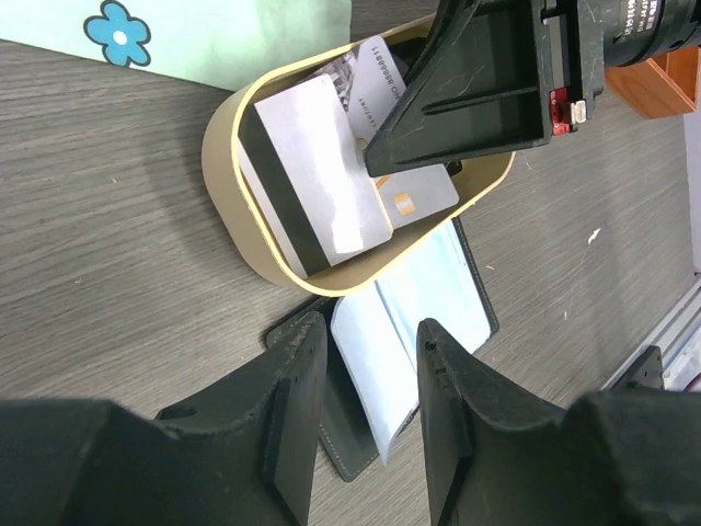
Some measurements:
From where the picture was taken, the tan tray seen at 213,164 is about twenty centimetres away.
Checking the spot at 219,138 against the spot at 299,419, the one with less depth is the spot at 299,419.
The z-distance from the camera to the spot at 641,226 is fifty-two centimetres.
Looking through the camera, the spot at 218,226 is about twenty-two centimetres away.
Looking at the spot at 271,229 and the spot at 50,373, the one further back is the spot at 271,229.
